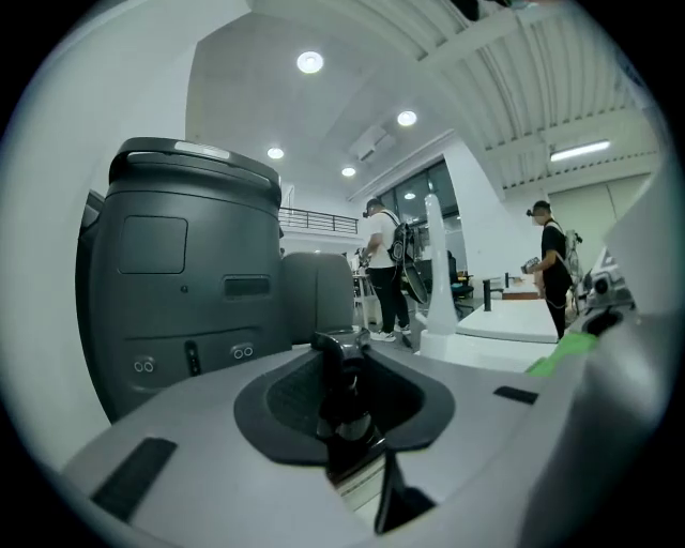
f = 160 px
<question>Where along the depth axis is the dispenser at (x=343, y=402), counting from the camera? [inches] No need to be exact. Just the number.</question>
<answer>4</answer>
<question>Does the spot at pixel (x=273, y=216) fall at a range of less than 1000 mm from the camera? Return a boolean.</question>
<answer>true</answer>
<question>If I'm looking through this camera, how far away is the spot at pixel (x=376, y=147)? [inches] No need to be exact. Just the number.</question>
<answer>172</answer>
